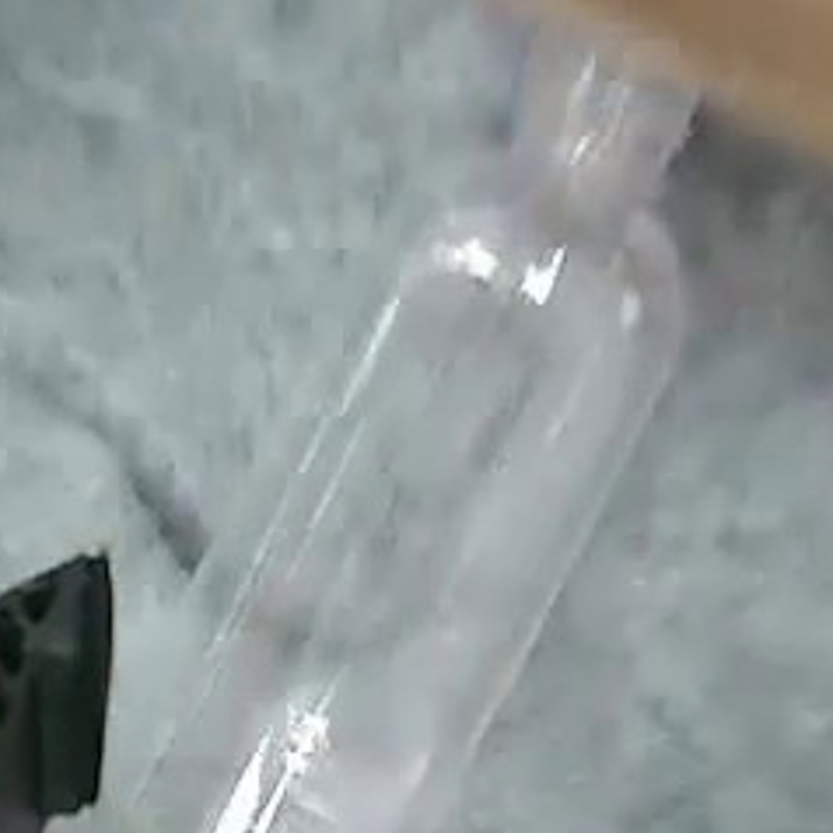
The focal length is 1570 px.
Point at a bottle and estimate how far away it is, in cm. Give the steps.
Position in the image: (376, 614)
Endpoints: (318, 427), (575, 560)
Span in pixels = sqrt((575 - 318)^2 + (560 - 427)^2) = 289 px
Real span ≈ 4.1 cm
Distance from the camera = focal length * real span / span in pixels = 1570 * 4.1 / 289 = 22.3 cm
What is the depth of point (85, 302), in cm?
22.0
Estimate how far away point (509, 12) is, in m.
0.211
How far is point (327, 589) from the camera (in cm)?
22.4
